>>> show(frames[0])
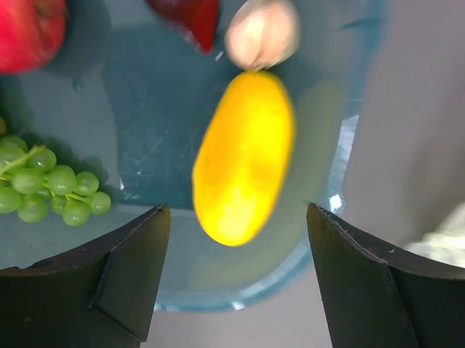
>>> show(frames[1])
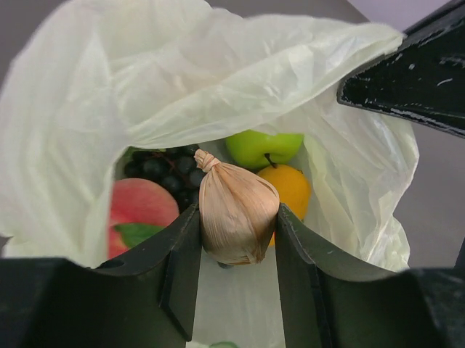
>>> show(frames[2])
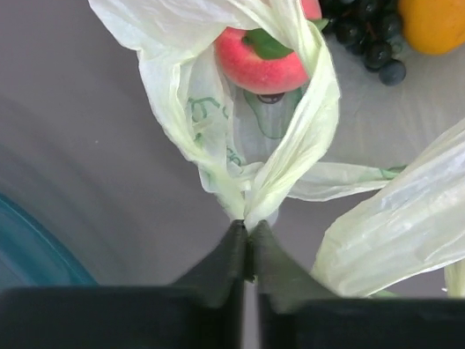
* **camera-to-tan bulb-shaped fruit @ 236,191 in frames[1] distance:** 126 mm
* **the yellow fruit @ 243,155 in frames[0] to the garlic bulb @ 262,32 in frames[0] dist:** 79 mm
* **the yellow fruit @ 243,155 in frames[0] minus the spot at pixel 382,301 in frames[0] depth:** 107 mm
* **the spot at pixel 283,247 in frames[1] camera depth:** 103 mm
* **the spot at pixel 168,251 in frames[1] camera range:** 86 mm
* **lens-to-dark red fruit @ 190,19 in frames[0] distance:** 175 mm
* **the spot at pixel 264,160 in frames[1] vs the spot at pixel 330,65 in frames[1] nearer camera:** the spot at pixel 330,65 in frames[1]
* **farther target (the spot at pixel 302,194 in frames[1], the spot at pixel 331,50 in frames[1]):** the spot at pixel 302,194 in frames[1]
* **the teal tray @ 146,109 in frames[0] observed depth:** 222 mm
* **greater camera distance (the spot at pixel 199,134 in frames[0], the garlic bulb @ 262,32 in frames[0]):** the spot at pixel 199,134 in frames[0]
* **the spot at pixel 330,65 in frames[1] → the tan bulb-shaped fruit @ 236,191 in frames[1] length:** 66 mm
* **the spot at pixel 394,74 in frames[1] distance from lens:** 111 mm
